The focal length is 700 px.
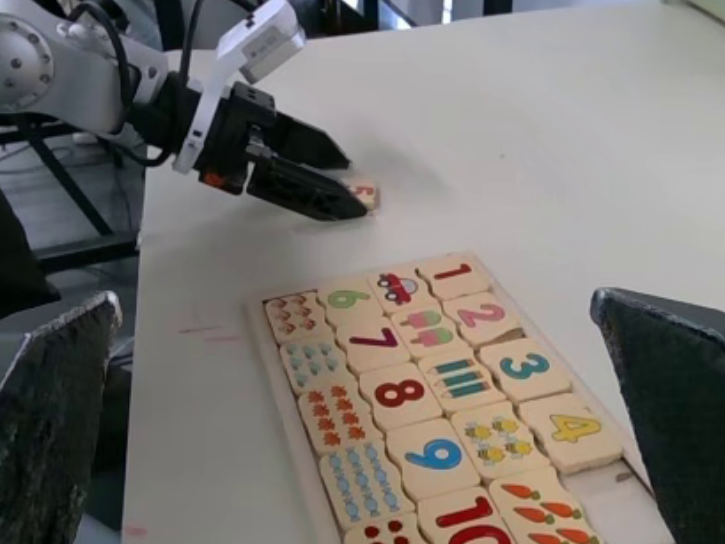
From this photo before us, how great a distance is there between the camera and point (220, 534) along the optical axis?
0.249 m

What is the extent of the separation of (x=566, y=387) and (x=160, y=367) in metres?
0.186

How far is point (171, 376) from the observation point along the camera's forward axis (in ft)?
1.055

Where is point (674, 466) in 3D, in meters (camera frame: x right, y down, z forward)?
(0.038, 0.024, 0.088)

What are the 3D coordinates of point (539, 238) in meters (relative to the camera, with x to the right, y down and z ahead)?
(0.100, -0.019, 0.406)

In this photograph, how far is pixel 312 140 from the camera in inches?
18.47

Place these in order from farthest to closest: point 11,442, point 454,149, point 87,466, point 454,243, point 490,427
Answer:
point 454,149
point 454,243
point 490,427
point 87,466
point 11,442

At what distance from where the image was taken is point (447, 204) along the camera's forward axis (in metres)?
0.446

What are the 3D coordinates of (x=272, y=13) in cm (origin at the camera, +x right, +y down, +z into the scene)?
(-5.4, -15.2, 39.9)

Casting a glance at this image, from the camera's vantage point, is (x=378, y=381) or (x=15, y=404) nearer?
(x=15, y=404)

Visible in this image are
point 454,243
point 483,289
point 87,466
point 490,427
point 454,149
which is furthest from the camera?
point 454,149

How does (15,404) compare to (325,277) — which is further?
(325,277)

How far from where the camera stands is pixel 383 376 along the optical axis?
1.013ft

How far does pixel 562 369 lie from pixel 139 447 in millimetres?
187

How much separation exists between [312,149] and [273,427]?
0.235 metres

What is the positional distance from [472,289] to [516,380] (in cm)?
6.7

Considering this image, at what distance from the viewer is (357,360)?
0.318 meters

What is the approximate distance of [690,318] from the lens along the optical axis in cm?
8.4

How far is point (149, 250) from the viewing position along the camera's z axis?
0.418m

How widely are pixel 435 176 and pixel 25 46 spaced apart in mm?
270

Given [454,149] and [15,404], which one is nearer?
[15,404]

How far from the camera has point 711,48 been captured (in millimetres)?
661

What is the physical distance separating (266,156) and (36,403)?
1.152 ft
